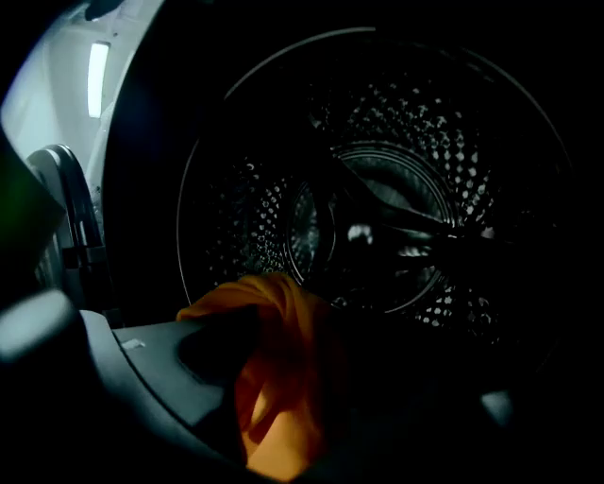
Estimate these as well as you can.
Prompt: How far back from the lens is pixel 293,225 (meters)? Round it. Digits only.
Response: 0.49

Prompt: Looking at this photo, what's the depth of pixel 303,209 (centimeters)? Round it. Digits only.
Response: 47

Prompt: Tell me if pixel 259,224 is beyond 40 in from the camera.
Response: nope

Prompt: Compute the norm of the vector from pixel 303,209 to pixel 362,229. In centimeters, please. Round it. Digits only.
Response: 20

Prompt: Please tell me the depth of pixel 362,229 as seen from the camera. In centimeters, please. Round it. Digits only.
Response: 41

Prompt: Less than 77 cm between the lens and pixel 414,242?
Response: yep

